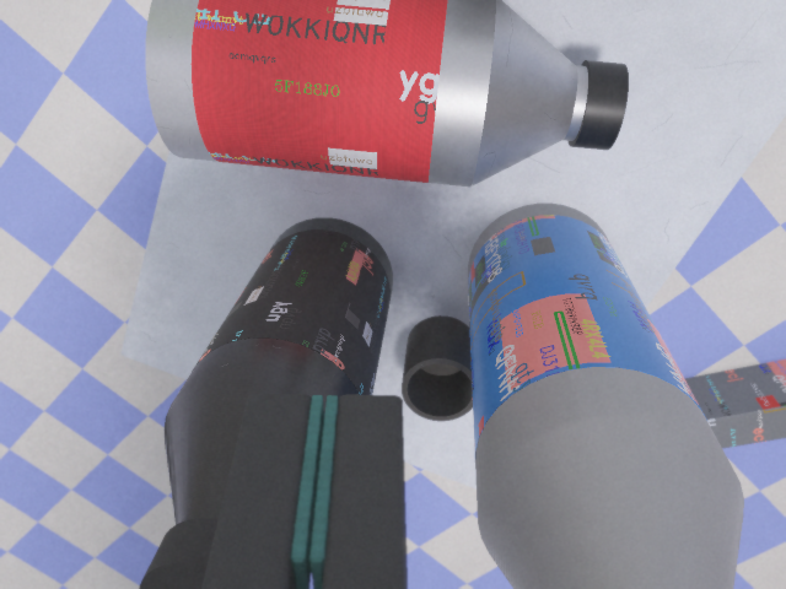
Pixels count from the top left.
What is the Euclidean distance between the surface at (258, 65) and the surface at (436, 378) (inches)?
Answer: 7.0 inches
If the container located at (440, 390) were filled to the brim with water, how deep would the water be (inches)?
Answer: 1.3 inches
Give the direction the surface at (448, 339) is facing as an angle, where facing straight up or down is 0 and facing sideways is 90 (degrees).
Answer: 90°
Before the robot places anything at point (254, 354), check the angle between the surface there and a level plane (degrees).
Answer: 90°
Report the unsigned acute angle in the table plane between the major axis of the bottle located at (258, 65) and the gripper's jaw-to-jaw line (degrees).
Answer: 3°
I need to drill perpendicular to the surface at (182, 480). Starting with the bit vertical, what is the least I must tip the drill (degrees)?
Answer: 62°
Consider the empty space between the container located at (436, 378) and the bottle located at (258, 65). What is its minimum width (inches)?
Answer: 3.1 inches
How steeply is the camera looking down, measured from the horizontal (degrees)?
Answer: 61°
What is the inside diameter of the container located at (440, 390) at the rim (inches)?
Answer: 1.2 inches
